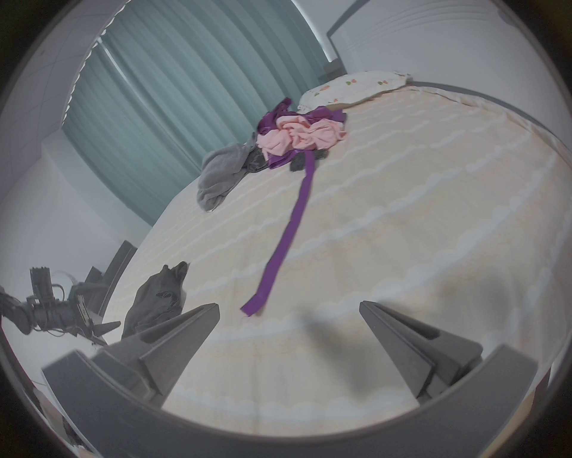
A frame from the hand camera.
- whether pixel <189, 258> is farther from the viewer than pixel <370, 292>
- yes
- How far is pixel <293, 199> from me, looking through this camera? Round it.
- 10 in
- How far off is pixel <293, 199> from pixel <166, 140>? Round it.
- 75 in
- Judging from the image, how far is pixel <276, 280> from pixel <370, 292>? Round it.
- 4 in
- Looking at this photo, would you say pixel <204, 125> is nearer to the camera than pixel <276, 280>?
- no
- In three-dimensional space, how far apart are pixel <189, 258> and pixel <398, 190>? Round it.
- 16 in
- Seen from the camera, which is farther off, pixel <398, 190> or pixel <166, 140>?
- pixel <166, 140>
